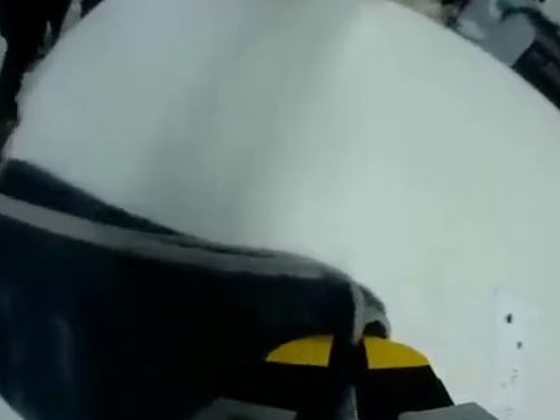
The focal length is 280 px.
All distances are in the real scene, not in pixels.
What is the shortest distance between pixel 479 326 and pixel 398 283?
91 mm

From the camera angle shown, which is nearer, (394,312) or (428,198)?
(394,312)

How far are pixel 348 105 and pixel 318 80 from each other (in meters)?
0.04

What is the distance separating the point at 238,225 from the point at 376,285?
0.329 ft

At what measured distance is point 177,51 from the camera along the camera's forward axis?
23.0 cm

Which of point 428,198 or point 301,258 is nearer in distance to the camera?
point 301,258

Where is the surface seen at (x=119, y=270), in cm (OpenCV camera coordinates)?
(-10.8, 3.8, 15.9)

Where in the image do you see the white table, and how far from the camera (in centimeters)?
(338,160), 20.8 centimeters

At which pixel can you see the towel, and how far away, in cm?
(140, 327), 14.9 cm

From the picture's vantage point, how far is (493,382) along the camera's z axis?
15.2 centimetres

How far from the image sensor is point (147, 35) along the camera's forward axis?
23.5cm

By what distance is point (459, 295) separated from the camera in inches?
7.10

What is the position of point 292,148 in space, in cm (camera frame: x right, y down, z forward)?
(0.9, -4.6, 20.6)

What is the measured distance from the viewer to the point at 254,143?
20.3 centimetres

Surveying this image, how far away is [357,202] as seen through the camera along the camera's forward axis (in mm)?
197

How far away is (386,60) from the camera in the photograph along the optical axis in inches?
10.57

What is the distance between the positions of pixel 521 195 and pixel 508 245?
81mm

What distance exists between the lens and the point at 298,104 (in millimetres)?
223

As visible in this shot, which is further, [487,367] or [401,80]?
[401,80]
